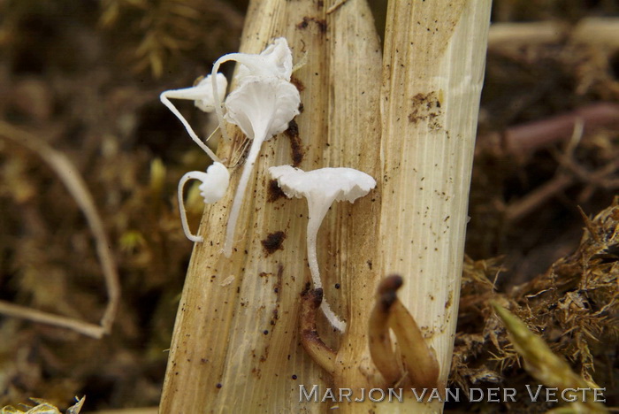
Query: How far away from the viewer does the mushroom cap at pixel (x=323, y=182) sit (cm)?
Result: 5.1
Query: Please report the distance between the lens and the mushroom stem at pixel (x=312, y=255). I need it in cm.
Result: 5.4
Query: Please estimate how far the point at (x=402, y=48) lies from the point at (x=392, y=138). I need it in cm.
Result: 0.7
